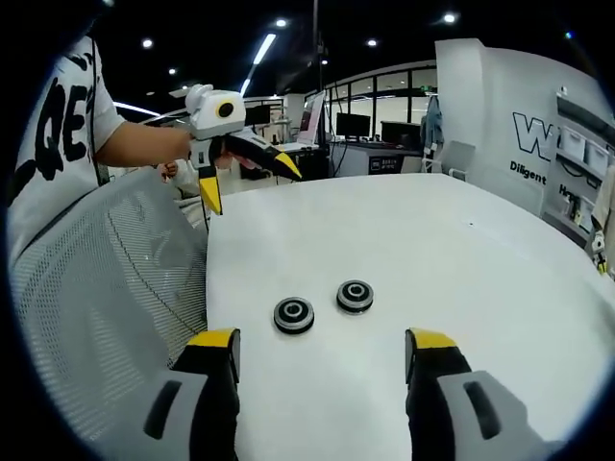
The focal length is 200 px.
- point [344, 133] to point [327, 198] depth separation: 6 feet
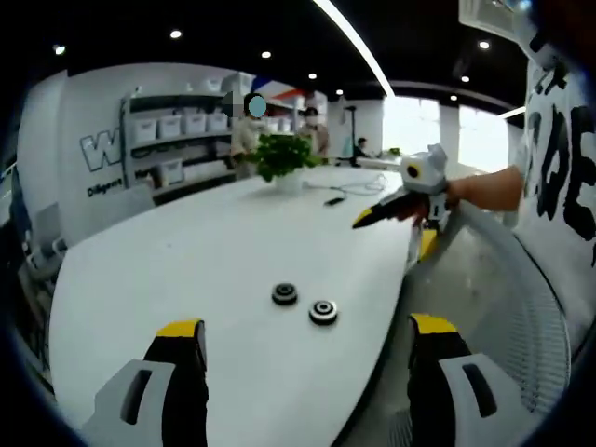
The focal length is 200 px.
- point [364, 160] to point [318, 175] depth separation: 6 feet
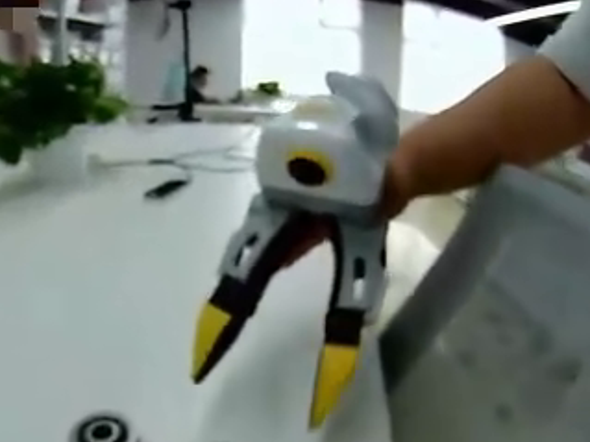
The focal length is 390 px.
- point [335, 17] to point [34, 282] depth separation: 14 feet
